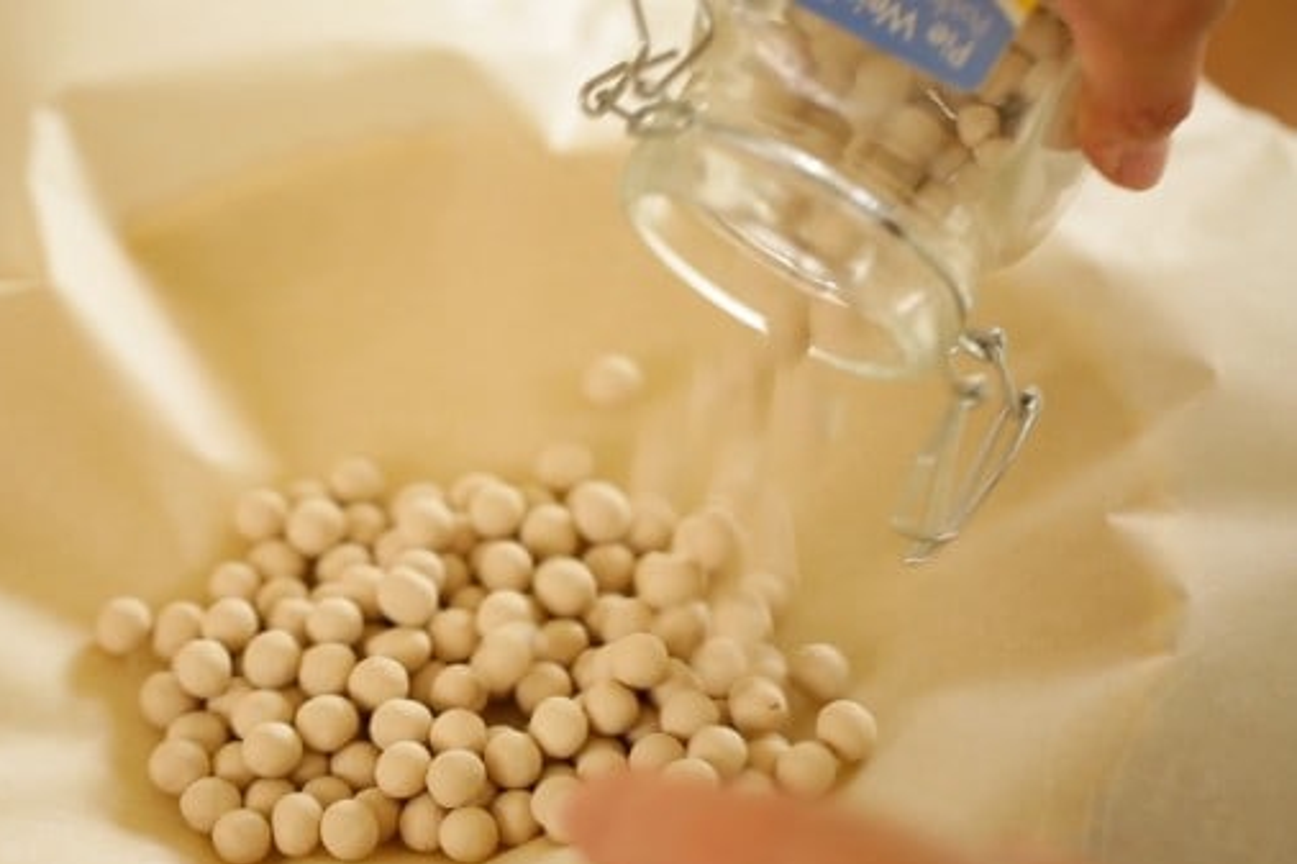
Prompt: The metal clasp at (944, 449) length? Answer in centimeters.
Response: 3.9

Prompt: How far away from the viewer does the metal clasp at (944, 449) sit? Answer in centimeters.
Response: 36.7

